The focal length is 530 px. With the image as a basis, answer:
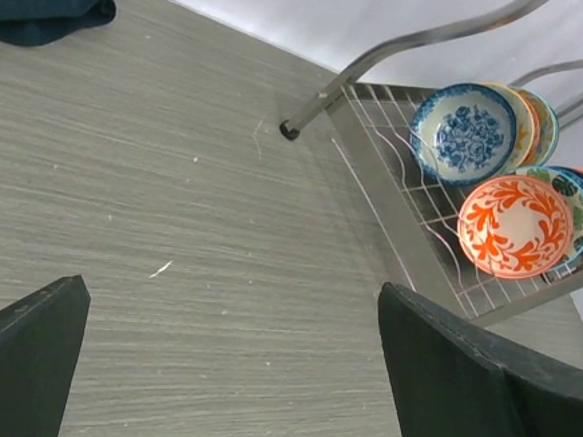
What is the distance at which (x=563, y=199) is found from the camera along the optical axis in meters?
0.58

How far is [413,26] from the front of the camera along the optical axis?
27.88 inches

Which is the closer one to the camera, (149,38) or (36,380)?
(36,380)

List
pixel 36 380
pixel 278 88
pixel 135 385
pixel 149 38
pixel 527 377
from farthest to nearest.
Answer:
pixel 278 88, pixel 149 38, pixel 135 385, pixel 36 380, pixel 527 377

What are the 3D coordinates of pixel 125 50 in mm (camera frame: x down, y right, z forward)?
(-160, -158, 487)

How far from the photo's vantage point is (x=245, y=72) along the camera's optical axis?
58.7cm

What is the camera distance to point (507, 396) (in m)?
0.08

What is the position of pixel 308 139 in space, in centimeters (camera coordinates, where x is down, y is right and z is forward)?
(-8.9, 1.8, 59.9)

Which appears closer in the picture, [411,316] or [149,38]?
[411,316]

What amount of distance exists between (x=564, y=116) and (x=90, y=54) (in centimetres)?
79.2

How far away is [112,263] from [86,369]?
81 mm

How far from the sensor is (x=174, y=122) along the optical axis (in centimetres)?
48.1

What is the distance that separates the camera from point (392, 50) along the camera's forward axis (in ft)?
1.60

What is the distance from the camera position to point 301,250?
19.80 inches

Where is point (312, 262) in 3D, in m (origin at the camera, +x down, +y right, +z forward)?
(0.042, 0.019, 0.504)

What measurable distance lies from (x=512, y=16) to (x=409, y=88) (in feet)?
0.77

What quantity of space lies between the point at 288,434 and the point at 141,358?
0.425ft

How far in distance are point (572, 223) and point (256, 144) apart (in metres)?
0.36

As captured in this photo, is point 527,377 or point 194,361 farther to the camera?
point 194,361

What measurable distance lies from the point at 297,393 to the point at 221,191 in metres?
0.19

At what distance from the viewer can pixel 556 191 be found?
22.82 inches

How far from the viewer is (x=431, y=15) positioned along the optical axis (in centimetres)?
69.9

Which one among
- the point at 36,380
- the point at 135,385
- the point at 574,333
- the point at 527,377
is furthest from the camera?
the point at 574,333
